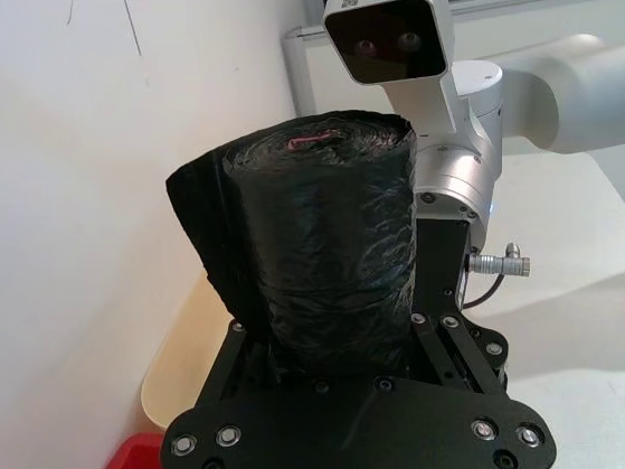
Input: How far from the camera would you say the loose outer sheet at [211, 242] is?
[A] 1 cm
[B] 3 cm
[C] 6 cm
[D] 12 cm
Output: [D]
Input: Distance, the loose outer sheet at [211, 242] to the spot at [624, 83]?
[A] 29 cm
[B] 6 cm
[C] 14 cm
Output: [A]
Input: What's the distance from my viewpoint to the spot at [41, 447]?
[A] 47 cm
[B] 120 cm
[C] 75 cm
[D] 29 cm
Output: [D]
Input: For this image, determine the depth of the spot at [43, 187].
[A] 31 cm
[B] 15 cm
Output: [A]
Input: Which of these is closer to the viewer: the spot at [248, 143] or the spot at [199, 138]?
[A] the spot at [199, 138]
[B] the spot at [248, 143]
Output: [B]
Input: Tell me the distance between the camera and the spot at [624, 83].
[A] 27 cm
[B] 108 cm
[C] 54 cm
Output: [A]
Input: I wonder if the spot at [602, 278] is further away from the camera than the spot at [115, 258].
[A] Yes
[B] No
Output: [A]
